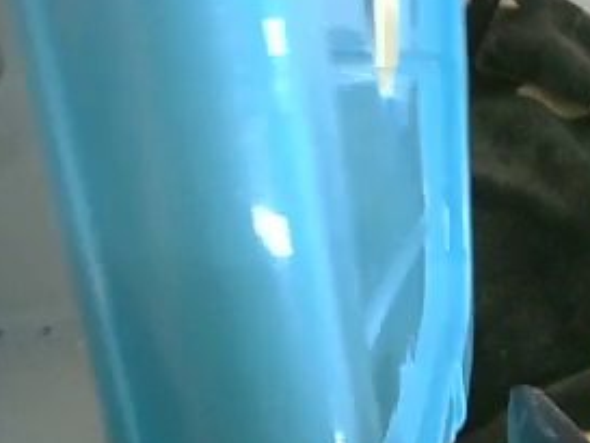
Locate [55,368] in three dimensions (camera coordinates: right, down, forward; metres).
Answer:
(-0.112, 0.070, 0.416)

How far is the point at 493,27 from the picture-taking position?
434 millimetres

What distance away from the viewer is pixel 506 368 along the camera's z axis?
1.284ft

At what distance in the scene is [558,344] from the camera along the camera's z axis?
39.3 centimetres

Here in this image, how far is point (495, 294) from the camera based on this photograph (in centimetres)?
39.6

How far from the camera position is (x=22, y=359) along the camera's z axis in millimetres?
396

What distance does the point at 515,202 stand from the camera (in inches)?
15.90

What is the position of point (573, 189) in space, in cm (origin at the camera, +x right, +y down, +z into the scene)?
(13.8, -1.7, 40.5)

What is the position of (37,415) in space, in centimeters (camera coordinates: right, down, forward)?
(-11.7, 9.0, 40.4)

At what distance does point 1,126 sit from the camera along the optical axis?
1.153ft

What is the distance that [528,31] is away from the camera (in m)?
0.43

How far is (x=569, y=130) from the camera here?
417mm
